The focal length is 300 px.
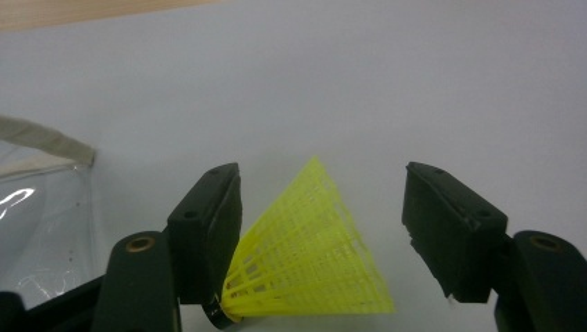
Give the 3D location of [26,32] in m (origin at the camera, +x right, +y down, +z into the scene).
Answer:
(-0.169, -0.085, 0.189)

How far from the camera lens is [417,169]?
0.091 metres

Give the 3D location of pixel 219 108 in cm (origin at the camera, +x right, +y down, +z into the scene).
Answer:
(-4.4, -3.4, 17.8)

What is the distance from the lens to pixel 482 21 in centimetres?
23.5

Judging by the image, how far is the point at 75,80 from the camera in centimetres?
17.7

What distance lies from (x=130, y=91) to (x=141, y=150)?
0.135 ft

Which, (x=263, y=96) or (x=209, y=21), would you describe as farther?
(x=209, y=21)

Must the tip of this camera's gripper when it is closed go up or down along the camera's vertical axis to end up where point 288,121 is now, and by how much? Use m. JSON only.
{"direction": "up", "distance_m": 0.034}

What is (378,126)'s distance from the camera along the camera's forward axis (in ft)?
0.599

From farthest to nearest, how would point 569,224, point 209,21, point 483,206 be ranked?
point 209,21 > point 569,224 > point 483,206

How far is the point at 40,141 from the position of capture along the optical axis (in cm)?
12.0

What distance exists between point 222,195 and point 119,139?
11.4 cm

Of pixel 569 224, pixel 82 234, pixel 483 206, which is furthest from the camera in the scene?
pixel 569 224

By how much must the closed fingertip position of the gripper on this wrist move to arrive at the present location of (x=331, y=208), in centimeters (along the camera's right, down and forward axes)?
(1.0, 1.4, 4.3)

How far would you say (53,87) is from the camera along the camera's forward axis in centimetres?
17.3

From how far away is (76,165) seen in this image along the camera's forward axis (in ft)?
0.501

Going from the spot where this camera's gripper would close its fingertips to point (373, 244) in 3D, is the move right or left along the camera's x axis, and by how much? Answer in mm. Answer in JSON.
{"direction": "right", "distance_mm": 30}

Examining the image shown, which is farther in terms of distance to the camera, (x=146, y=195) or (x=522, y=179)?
(x=522, y=179)

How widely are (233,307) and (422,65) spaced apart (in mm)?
192

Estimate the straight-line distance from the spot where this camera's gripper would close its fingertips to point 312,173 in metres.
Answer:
0.051

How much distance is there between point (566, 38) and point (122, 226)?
1.107 ft

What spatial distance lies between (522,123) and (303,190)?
153 mm

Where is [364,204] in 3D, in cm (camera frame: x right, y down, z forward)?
(3.7, 2.0, 15.9)

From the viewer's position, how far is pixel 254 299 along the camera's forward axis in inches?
4.58

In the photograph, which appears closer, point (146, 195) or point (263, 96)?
point (146, 195)

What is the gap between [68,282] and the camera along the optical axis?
130mm

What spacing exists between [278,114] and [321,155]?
0.120 ft
